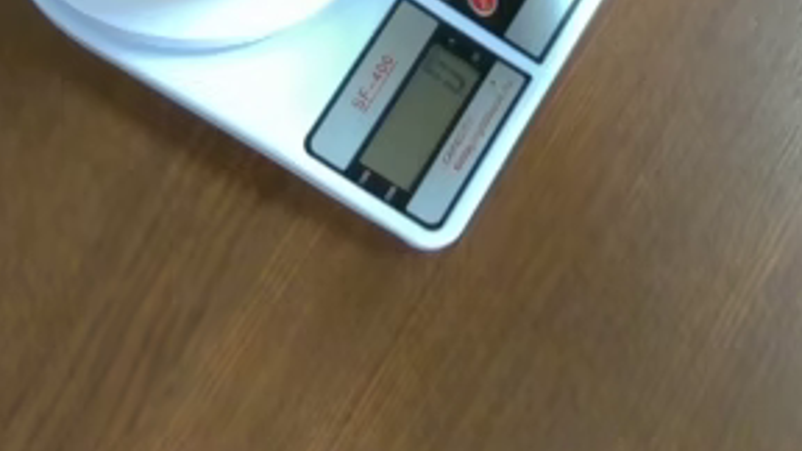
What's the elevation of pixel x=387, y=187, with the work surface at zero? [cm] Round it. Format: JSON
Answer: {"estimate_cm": 2}
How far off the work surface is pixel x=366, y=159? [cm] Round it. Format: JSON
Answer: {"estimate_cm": 2}
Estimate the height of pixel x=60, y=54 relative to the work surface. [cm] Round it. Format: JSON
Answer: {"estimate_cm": 0}
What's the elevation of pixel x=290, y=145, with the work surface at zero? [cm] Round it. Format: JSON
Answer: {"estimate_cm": 2}
